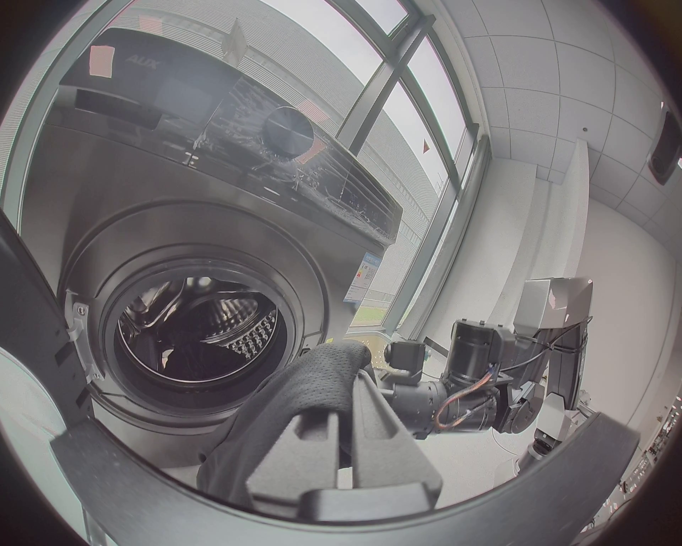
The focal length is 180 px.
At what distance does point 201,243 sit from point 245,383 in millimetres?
322

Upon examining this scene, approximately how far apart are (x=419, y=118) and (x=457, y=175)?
1.01m

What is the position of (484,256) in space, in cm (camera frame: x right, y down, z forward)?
(169.8, -18.8, 184.2)

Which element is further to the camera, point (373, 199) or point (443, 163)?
point (443, 163)

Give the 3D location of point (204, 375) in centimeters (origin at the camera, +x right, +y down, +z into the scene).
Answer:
(-30.3, 23.1, 32.2)

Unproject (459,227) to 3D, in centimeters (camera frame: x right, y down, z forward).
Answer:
(136.5, -51.8, 186.8)

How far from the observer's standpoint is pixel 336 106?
0.80m

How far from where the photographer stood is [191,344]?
0.35 m

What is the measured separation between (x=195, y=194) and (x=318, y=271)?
204 mm

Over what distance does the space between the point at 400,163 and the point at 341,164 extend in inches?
49.54

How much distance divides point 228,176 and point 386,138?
1252 mm

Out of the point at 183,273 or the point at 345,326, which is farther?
the point at 345,326

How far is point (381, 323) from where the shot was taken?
2.09 meters

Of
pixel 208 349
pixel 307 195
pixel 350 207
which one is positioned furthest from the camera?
pixel 208 349

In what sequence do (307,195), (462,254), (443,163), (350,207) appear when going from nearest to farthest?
1. (307,195)
2. (350,207)
3. (443,163)
4. (462,254)

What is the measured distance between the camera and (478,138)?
1772 mm

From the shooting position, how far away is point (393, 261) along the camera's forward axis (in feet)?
5.52

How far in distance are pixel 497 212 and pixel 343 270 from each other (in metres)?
2.53

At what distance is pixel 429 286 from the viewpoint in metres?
1.91

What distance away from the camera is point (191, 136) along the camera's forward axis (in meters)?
0.12

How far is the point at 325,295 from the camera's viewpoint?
0.34m

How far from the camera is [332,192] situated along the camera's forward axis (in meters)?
0.25

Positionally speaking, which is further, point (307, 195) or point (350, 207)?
point (350, 207)
